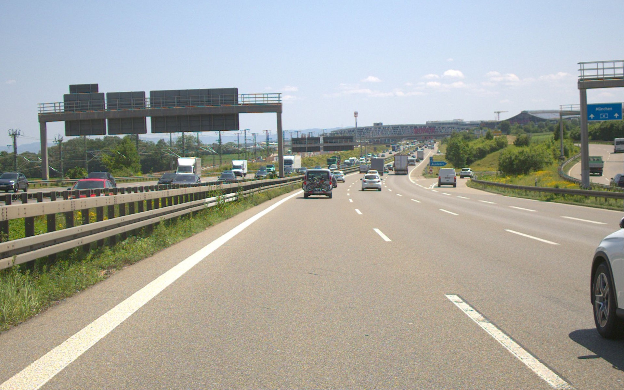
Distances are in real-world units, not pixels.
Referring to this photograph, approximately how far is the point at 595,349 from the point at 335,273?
7896 mm

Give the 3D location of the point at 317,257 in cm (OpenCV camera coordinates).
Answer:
(15, 125, 2106)

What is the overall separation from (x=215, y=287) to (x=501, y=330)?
5.19 metres

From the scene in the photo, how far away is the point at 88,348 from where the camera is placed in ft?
32.7

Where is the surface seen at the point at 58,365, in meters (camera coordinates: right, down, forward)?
(-2.05, 1.41, 9.05)

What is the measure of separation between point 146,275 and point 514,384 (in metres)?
9.58

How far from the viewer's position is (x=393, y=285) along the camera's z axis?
15.9m

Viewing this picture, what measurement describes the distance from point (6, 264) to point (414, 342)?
16.2 feet

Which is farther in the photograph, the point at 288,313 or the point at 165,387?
the point at 288,313

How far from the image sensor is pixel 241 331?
1119 centimetres

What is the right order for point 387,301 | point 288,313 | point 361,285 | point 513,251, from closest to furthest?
point 288,313 < point 387,301 < point 361,285 < point 513,251

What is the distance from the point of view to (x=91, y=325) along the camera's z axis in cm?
1154

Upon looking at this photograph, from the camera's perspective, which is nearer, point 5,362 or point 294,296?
point 5,362

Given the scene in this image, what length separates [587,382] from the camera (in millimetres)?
8599

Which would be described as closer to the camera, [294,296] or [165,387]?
[165,387]

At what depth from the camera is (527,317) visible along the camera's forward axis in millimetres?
12395

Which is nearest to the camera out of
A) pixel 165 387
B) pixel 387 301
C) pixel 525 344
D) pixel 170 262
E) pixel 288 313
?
pixel 165 387

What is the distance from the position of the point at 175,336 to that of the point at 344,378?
8.67ft

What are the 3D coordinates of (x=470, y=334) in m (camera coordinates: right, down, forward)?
(1.60, 1.42, 11.11)

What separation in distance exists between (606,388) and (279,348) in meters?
3.03

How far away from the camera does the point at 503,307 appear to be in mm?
13329

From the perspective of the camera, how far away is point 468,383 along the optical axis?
8435 millimetres

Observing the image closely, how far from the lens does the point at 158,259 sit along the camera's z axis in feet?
66.4
